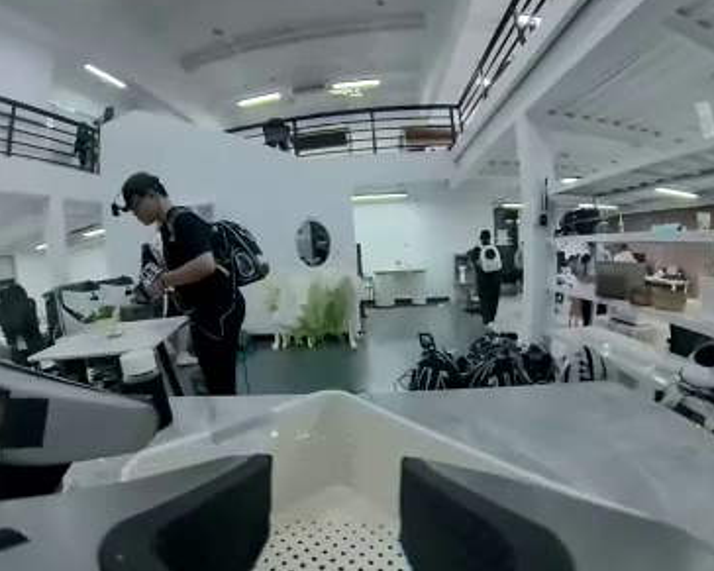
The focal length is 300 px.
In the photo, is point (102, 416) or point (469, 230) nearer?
point (102, 416)

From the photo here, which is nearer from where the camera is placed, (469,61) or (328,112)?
(469,61)

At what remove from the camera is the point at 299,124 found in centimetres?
503.6

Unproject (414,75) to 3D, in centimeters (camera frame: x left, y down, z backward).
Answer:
(-103.9, -371.0, -469.6)

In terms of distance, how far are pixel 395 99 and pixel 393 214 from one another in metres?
2.090

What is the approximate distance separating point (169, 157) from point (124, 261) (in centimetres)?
158.8

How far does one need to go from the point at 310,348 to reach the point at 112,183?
3.812 metres

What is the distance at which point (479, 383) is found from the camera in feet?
5.255

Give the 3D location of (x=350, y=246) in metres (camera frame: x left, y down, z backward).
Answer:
(0.083, -0.485, -3.644)

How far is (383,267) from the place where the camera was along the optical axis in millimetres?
5483

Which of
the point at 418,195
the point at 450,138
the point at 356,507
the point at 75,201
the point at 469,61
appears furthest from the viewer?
the point at 418,195

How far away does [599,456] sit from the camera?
0.344m

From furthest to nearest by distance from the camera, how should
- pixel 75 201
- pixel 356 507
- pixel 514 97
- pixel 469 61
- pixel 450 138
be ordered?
1. pixel 450 138
2. pixel 469 61
3. pixel 75 201
4. pixel 514 97
5. pixel 356 507

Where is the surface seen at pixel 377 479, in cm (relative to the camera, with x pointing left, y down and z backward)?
(-2.6, 22.4, -30.0)

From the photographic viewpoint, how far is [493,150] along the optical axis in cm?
360.8

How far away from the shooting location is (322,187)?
143.42 inches

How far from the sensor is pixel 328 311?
138.15 inches

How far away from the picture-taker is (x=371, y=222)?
17.937 ft

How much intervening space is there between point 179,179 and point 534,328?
14.993 ft

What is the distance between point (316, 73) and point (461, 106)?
8.453 feet

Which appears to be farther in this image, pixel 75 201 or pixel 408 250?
pixel 408 250

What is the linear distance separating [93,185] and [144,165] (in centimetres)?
104.9

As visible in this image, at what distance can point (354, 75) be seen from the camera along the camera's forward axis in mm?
4771
